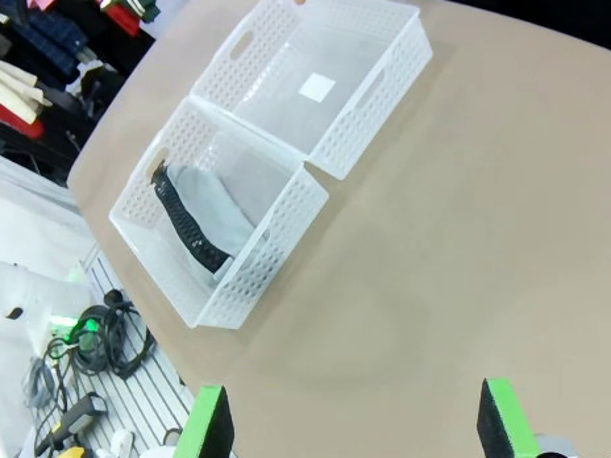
the point at x=91, y=29 minus the point at x=252, y=96 depth: 1.012 m
the point at x=109, y=76 minus the point at x=464, y=128 depth: 2.820 m
the point at x=332, y=133 minus the point at x=597, y=140 depth: 0.098 m
depth at the point at x=370, y=312: 0.465 m
straight-line distance the point at x=109, y=76 to the point at x=370, y=312: 3.461 m
